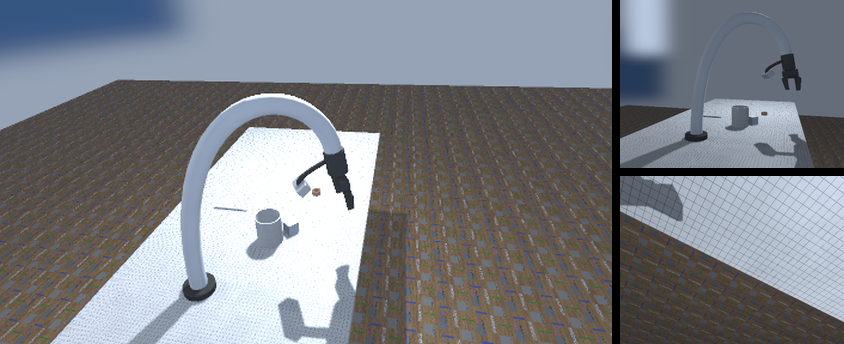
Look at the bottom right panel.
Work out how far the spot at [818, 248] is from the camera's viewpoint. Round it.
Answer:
Depth: 28cm.
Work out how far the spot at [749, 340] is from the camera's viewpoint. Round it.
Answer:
Depth: 184cm.
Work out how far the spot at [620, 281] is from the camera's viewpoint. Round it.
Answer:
Depth: 144cm.
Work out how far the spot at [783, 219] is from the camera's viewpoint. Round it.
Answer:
Depth: 26cm.
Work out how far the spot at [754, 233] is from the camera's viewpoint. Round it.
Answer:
Depth: 27cm.
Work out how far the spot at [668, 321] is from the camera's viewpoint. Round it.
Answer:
Depth: 171cm.
